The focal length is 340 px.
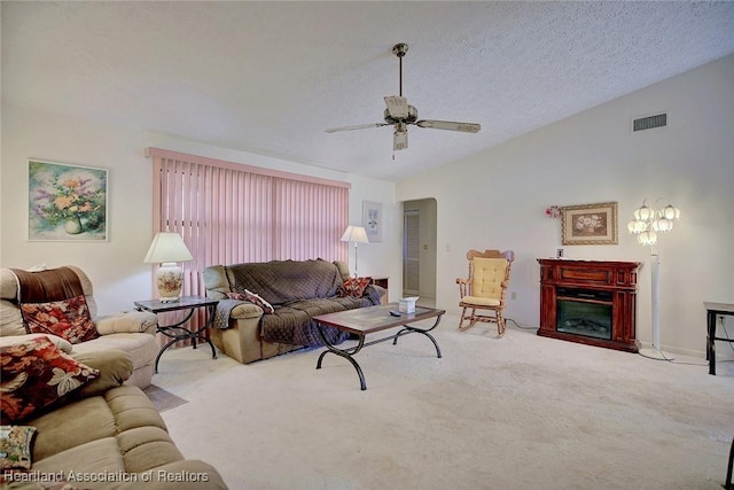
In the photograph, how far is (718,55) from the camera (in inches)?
136

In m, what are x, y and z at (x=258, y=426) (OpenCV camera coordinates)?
(-0.69, 1.16, 2.18)

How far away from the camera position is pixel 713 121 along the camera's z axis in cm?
356

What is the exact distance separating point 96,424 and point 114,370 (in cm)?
39

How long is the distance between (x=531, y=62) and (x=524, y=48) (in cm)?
27

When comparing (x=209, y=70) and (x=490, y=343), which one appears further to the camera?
(x=490, y=343)

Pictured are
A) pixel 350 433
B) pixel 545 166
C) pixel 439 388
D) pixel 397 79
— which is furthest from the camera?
pixel 545 166

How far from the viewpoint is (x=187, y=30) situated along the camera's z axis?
2354 mm

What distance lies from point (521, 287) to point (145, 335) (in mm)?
4654

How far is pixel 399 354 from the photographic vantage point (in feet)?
11.9

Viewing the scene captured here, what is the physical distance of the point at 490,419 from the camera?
90.0 inches

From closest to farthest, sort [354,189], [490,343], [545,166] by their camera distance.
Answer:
1. [490,343]
2. [545,166]
3. [354,189]

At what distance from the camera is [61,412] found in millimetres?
1428

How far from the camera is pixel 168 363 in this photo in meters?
3.31

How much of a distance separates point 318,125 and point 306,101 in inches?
21.0

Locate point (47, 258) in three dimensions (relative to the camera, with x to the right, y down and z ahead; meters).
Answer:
(-2.91, 0.13, 3.11)

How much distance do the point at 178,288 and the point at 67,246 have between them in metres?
1.04

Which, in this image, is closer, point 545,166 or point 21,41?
point 21,41

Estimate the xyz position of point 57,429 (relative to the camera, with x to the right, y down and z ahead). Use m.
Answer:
(-1.19, 0.71, 1.31)

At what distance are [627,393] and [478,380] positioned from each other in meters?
1.13

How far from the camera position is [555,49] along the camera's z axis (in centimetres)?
310

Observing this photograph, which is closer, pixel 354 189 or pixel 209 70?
pixel 209 70

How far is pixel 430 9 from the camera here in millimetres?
2469
